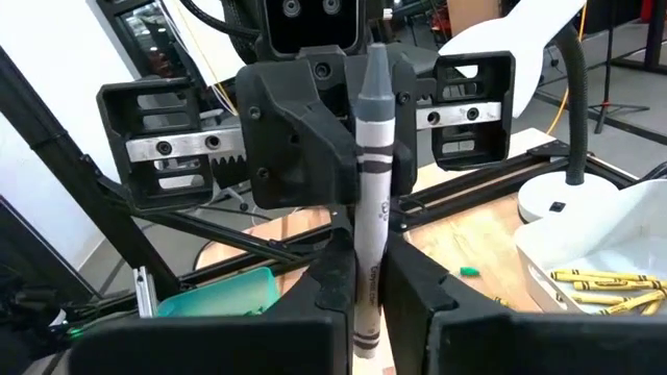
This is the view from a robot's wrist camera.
Camera distance of the spot at pixel (87, 90)?
Answer: 268.1 centimetres
How far does the spot at pixel (43, 231) sit from the spot at pixel (596, 116)?
Answer: 382.5 centimetres
Say the depth of the spot at pixel (530, 184).
Answer: 52.4 centimetres
Give me the depth of the spot at pixel (646, 294).
Answer: 34.4 centimetres
the spot at pixel (43, 231) further than 100 centimetres from cam
(yes/no)
Answer: yes
How far are the spot at pixel (530, 184) and the spot at pixel (87, 90) from each other?
Answer: 326.7 centimetres
From where the camera stands, is the spot at pixel (313, 152) or the spot at pixel (596, 116) closer?
Answer: the spot at pixel (313, 152)
